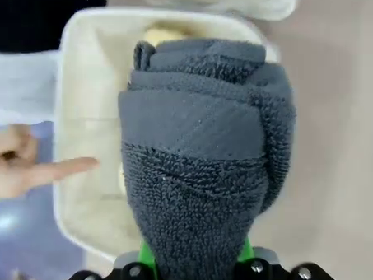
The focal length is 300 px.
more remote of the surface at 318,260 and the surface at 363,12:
The surface at 318,260.
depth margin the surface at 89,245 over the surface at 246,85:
23.8cm.
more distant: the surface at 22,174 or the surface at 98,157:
The surface at 98,157.
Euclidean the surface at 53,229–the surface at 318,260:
177.8cm.
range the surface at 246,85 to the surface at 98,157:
33.9cm.
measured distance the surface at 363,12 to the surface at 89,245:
45.5cm.
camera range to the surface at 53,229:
174.5cm.
